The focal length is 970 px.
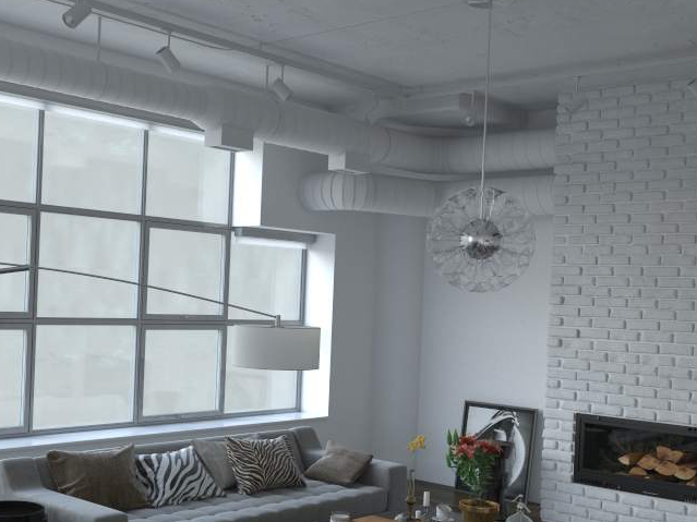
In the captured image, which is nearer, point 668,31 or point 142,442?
point 668,31

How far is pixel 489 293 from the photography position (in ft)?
27.6

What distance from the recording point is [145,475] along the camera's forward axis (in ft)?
18.0

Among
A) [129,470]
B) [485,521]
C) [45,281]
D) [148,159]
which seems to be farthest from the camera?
[148,159]

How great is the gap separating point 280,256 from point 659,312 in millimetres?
25106

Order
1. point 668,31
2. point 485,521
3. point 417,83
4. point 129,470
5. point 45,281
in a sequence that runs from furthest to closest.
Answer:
point 45,281
point 417,83
point 668,31
point 129,470
point 485,521

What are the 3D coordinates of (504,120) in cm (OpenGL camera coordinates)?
(125, 113, -799)

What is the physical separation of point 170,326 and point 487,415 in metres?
2.82

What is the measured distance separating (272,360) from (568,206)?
3.52 meters

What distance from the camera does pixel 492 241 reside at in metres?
4.91

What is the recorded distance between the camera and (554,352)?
7338 mm

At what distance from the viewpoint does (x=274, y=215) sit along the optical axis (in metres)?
7.75

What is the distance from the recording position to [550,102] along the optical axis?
7871 millimetres

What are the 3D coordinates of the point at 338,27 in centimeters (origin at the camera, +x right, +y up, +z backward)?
(-6, 139, -583)

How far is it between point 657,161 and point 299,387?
137 inches

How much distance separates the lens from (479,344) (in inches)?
332

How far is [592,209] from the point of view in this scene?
722cm

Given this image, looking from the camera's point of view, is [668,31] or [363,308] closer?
[668,31]

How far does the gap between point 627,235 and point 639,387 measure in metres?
1.07

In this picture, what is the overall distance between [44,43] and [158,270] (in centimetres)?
2101

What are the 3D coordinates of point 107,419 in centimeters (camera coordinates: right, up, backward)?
(-635, -417, -2496)

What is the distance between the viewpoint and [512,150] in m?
7.79

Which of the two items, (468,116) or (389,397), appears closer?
(468,116)
